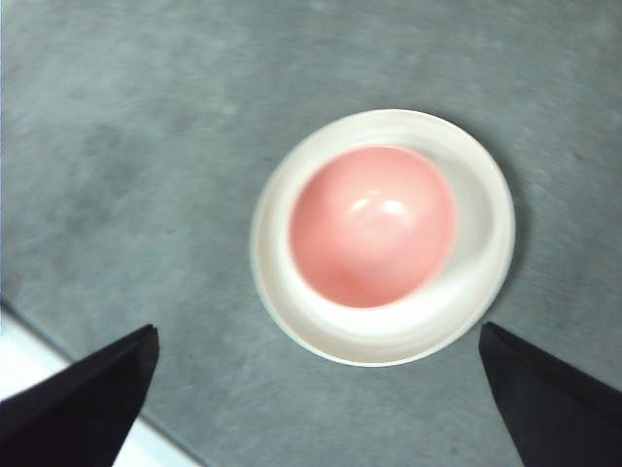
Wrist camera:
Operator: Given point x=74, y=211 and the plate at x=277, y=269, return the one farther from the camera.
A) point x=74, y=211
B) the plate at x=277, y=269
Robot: A)
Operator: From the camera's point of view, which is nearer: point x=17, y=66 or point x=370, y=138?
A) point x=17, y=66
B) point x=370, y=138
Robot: B)
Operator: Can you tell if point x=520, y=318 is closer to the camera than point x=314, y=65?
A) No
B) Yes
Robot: B)
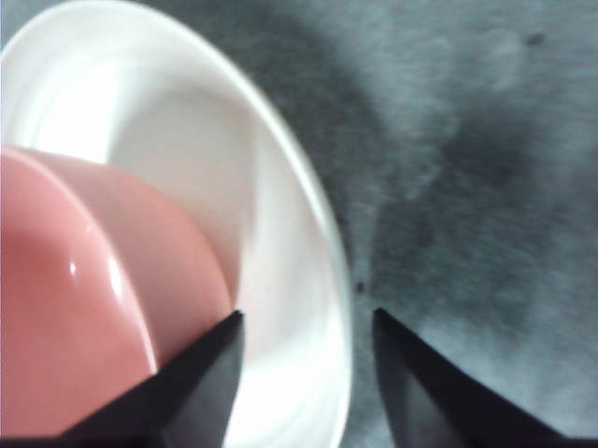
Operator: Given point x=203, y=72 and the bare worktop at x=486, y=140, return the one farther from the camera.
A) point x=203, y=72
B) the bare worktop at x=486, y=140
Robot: A)
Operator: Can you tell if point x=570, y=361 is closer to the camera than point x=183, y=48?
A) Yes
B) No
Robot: A)
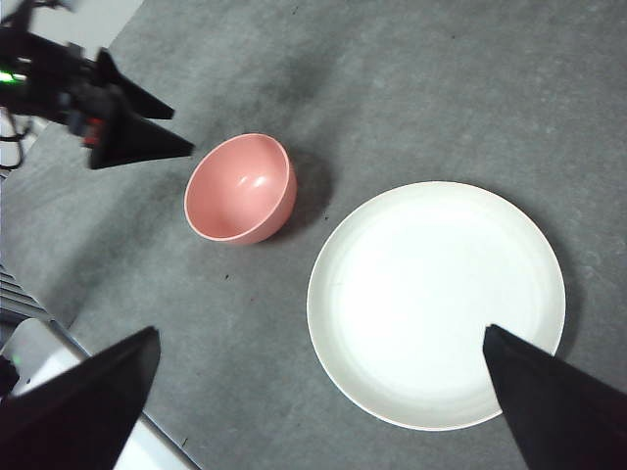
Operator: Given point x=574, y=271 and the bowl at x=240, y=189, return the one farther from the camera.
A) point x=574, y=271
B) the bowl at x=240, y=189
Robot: B)
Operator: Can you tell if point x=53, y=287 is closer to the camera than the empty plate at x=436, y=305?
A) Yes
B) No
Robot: B)
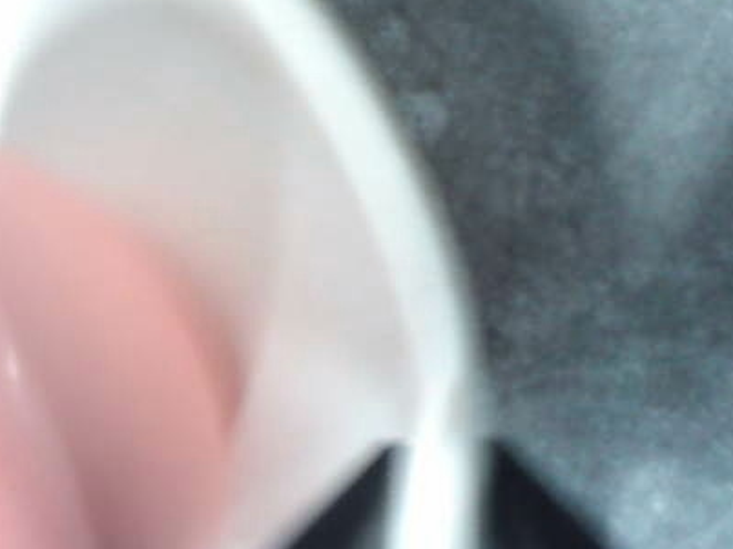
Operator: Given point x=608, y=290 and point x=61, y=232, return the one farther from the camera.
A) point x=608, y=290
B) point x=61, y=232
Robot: B)
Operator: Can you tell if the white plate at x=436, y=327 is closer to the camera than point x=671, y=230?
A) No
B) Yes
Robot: A)
